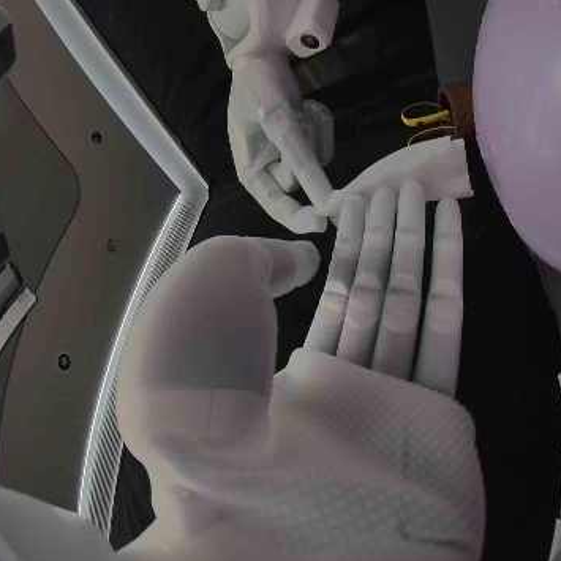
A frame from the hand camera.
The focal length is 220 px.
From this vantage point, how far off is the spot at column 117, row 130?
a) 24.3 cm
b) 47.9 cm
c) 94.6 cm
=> c) 94.6 cm
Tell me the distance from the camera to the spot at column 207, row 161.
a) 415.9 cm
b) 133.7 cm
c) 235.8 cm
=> b) 133.7 cm
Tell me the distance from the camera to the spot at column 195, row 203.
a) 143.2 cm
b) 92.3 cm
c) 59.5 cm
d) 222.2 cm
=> a) 143.2 cm
